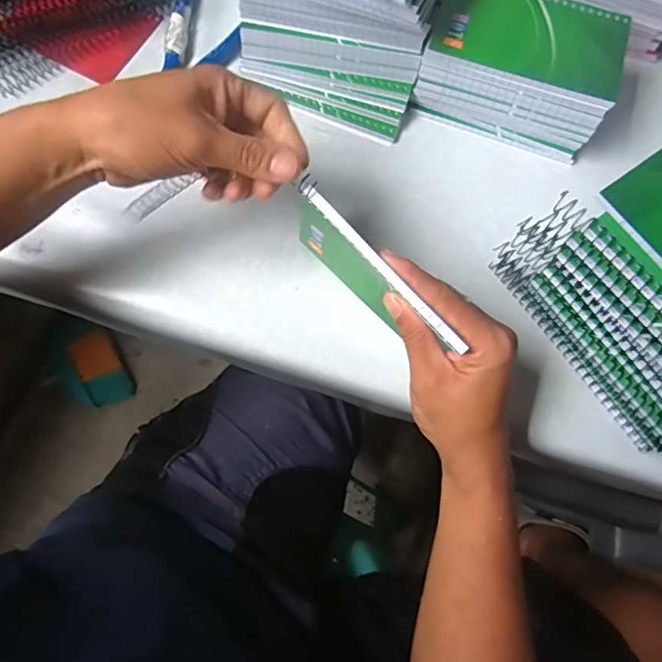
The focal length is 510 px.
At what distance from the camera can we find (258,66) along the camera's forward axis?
374mm

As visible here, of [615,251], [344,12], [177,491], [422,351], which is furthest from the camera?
[177,491]

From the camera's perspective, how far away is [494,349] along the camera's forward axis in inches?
10.58

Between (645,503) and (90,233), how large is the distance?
2.628 ft

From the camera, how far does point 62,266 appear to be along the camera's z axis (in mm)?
358

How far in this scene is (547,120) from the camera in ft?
1.16

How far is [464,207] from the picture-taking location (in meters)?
0.37

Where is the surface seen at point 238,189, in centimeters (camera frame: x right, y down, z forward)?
(-5.2, -8.0, 28.3)

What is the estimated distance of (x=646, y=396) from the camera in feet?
0.96

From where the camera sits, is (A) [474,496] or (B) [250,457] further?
(B) [250,457]

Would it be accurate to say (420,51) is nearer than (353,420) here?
Yes

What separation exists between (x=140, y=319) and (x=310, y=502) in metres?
0.24

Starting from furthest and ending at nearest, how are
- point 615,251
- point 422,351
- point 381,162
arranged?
point 381,162 → point 422,351 → point 615,251

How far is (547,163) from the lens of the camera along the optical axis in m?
0.38

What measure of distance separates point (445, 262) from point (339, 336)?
94 millimetres

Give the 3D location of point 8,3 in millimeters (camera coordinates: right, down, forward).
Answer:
(-260, -265, 399)

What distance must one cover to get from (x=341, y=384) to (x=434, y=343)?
83 millimetres

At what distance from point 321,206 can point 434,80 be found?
15.3 centimetres

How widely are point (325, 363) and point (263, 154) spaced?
14.3 cm

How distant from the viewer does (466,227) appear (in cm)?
36.4

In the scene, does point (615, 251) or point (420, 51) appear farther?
point (420, 51)

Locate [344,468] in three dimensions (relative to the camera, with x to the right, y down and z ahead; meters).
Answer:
(0.014, 0.135, 0.518)

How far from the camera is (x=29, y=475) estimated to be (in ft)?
3.56
